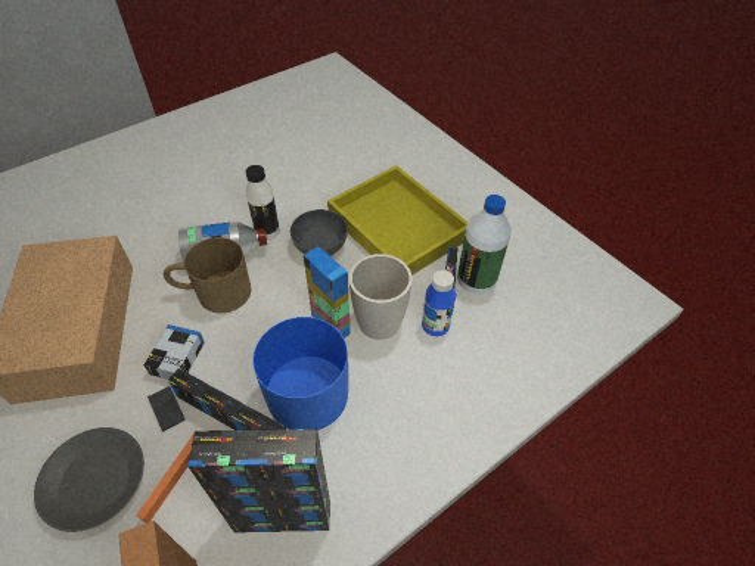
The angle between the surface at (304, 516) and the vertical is 0°.
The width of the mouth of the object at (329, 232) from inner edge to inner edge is 10 centimetres.
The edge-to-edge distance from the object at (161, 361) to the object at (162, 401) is 1 centimetre.
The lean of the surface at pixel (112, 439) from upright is 58°.
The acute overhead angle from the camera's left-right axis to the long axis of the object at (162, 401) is 57°.
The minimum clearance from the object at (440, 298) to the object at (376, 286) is 2 centimetres.
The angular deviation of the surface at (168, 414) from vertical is 90°.
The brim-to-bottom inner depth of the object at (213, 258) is 8 centimetres.
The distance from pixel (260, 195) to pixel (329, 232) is 15 centimetres.
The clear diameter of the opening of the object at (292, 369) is 12 centimetres.
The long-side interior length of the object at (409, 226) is 19 centimetres.
